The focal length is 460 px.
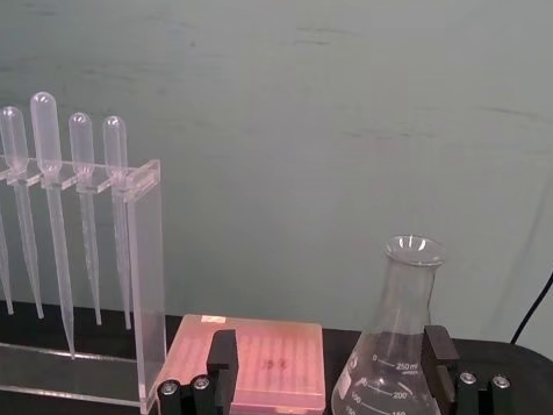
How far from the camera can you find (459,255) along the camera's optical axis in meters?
0.742

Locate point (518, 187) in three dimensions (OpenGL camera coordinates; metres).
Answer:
(0.375, 0.030, -0.690)

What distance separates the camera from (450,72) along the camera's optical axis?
63.1 cm

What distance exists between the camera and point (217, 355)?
152mm

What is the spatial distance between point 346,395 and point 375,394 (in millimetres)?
24

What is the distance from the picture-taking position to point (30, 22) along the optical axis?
2.128 feet

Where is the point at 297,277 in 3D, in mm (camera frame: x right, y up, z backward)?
(37, -117, -775)

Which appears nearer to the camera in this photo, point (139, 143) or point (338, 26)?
point (338, 26)

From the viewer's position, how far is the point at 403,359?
30.8cm

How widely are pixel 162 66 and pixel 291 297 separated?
1.391 feet

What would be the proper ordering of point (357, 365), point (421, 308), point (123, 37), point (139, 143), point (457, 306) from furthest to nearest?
point (457, 306)
point (139, 143)
point (123, 37)
point (357, 365)
point (421, 308)

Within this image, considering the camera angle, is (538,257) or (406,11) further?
(538,257)

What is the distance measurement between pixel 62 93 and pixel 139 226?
483mm

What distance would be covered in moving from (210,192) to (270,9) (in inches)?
11.21

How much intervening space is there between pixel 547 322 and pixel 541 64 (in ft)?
1.501

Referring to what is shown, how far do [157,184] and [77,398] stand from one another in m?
0.184

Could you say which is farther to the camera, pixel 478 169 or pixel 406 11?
pixel 478 169

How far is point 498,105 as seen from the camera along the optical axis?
0.644m

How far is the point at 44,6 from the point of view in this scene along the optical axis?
2.094ft

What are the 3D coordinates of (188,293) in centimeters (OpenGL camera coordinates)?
(-15.1, -14.9, -80.3)

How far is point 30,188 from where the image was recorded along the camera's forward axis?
0.746 m

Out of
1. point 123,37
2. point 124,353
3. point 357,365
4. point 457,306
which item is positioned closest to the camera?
point 357,365

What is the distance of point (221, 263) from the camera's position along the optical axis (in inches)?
30.47
